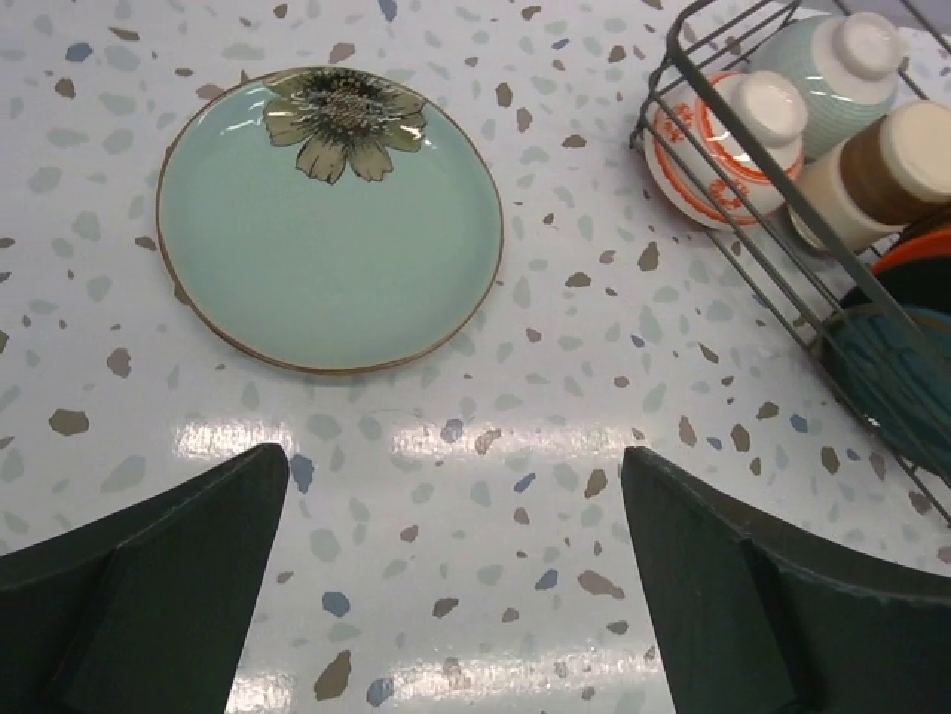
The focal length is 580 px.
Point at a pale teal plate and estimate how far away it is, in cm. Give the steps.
Pixel: (330, 219)
Edge pixels: (156, 220), (502, 220)
Size in the image = 502 - 156 = 346 px
Real size: about 19.8 cm
Distance = focal length * real size / size in the image = 580 * 19.8 / 346 = 33.2 cm
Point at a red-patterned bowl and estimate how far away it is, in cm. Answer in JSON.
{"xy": [713, 149], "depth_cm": 36.2}
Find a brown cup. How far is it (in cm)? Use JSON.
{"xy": [884, 180], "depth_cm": 34.9}
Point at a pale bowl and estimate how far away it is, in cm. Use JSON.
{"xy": [832, 60], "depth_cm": 39.6}
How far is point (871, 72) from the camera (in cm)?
39.0
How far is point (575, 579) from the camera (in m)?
0.343
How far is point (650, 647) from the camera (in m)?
0.343
